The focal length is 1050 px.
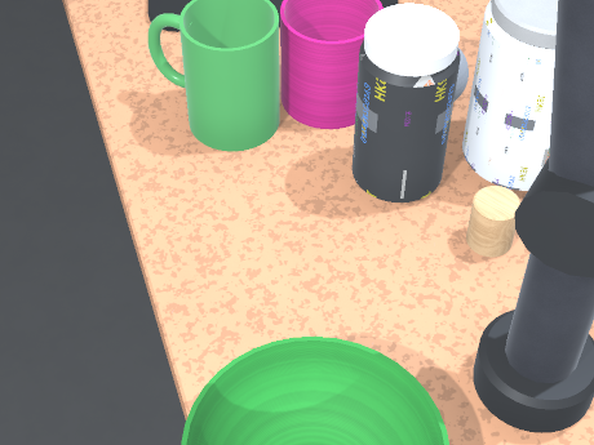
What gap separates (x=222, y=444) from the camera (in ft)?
2.02

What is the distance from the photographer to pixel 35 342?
163.1 centimetres

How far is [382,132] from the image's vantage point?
71.5 cm

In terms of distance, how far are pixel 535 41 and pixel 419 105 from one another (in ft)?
0.27

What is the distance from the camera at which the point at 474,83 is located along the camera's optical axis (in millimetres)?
747

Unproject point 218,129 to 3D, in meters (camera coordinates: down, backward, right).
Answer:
(-0.070, -0.789, -0.059)

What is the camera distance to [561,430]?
25.33 inches

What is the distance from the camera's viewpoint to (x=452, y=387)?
66.7 centimetres

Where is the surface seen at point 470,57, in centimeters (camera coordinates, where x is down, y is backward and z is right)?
(-13.8, -87.9, 14.5)

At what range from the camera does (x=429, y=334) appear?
694 mm

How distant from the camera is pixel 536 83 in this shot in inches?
27.34

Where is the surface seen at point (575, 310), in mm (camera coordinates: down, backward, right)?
(47, -574, 150)

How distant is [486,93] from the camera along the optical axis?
729mm

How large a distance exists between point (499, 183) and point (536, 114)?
0.246 ft
